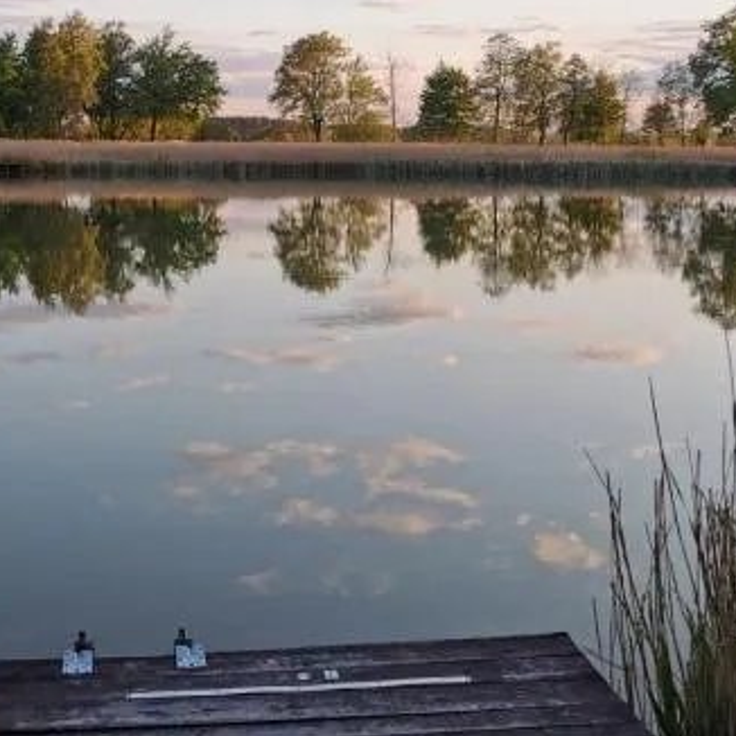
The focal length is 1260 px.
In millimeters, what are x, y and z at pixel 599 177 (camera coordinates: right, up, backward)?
(6517, 5406, -35662)

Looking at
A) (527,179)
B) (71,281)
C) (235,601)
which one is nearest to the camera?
(235,601)

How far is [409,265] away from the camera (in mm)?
15281

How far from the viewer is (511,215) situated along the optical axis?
23344mm

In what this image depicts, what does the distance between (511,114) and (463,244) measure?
117 ft

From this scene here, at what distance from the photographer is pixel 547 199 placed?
28.7m

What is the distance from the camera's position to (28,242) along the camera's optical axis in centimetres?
1639

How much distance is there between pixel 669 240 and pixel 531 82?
3407cm

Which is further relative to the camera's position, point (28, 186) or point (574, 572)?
point (28, 186)

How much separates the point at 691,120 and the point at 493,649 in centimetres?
5061

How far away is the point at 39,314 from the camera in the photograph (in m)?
10.9

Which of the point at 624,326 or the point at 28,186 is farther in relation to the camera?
the point at 28,186

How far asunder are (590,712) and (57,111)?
154ft

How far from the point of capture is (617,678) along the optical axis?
3989 mm

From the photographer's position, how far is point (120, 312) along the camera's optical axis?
11.2m

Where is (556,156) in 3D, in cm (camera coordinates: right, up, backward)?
(518, 582, -3463)

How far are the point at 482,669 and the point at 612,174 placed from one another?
33109 millimetres

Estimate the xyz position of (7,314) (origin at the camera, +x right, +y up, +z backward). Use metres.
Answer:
(-3.16, 0.46, -10.88)

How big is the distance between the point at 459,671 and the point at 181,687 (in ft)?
2.49

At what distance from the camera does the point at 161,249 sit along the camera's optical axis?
16.2 meters

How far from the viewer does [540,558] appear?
5.16m

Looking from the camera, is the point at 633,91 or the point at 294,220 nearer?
the point at 294,220

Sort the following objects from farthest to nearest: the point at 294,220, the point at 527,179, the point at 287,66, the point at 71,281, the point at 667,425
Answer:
the point at 287,66 > the point at 527,179 > the point at 294,220 > the point at 71,281 > the point at 667,425
